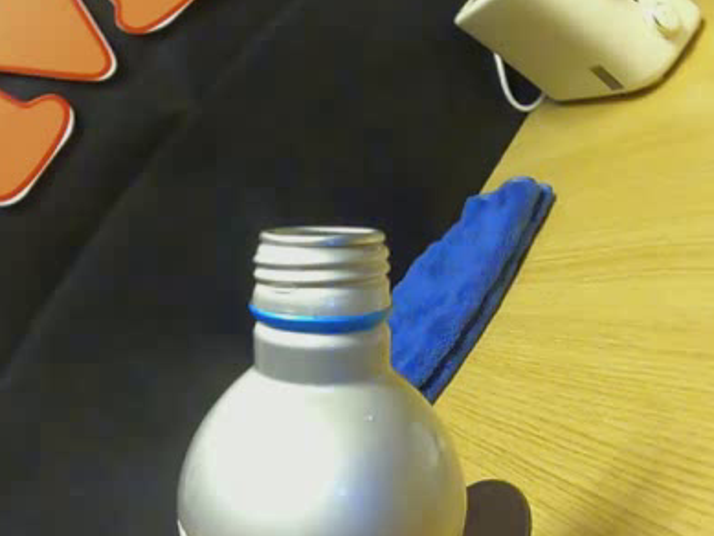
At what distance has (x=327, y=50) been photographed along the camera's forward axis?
55.3 centimetres

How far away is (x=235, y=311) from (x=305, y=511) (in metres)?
0.444

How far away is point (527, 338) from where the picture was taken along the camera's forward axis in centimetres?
34.9

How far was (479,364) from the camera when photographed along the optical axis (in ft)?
1.227

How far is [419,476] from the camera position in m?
0.096

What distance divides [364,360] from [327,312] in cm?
1.2

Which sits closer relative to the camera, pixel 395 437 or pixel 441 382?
pixel 395 437

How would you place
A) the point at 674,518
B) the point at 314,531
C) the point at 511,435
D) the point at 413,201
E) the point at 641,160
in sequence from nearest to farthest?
the point at 314,531 → the point at 674,518 → the point at 511,435 → the point at 641,160 → the point at 413,201

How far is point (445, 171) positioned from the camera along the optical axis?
59.8cm

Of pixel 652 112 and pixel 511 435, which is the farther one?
pixel 652 112

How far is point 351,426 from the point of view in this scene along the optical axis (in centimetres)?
9.6

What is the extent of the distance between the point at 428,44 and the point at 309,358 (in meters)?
0.581

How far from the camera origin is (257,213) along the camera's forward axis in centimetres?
52.8

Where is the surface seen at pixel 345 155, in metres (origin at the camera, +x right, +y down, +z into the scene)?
(-0.009, -0.124, 0.559)

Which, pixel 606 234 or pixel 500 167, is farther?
pixel 500 167

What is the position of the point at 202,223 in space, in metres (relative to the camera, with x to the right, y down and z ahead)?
(-0.137, -0.047, 0.510)

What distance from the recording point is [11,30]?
0.441 meters

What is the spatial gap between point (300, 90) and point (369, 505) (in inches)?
20.29

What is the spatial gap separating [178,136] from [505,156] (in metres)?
0.340

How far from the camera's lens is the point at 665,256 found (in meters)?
0.283

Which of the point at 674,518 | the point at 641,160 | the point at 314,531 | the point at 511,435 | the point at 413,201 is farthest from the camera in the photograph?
the point at 413,201

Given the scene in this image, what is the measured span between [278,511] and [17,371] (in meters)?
0.465

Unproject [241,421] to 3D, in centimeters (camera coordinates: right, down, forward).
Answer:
(-2.0, 3.1, 9.9)
